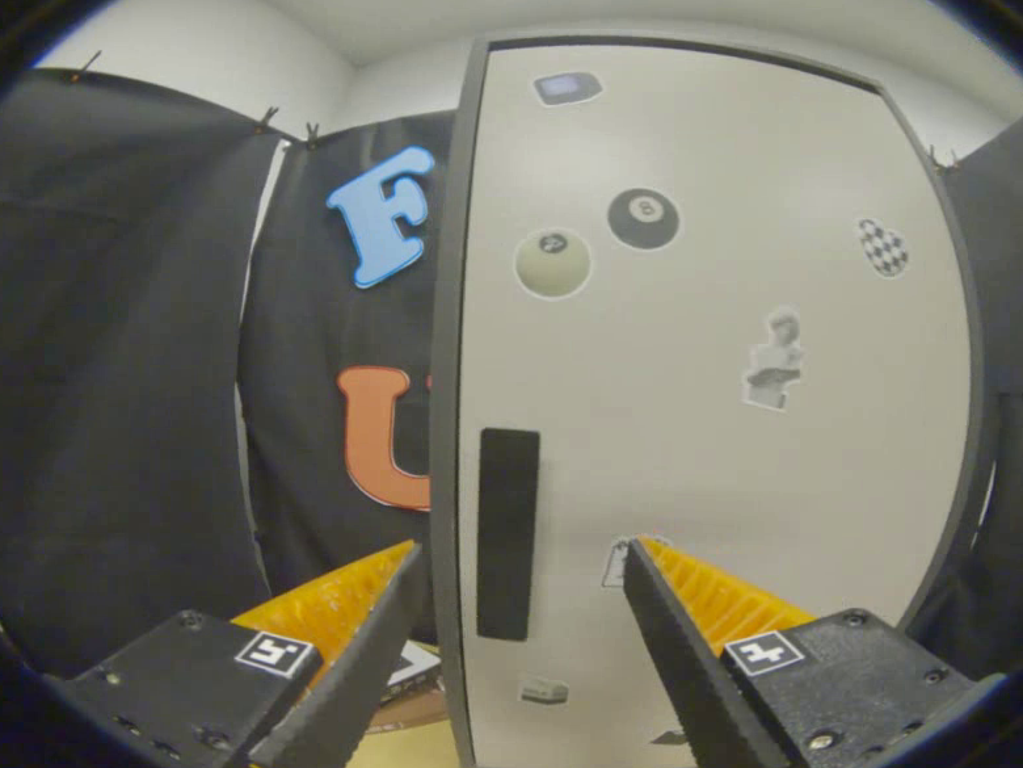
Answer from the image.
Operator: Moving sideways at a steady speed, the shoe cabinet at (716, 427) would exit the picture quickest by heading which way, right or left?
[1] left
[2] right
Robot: 2
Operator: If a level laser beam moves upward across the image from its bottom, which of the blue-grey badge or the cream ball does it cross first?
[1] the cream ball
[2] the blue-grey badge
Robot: 1
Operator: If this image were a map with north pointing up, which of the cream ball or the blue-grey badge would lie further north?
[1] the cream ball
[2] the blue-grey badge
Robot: 2
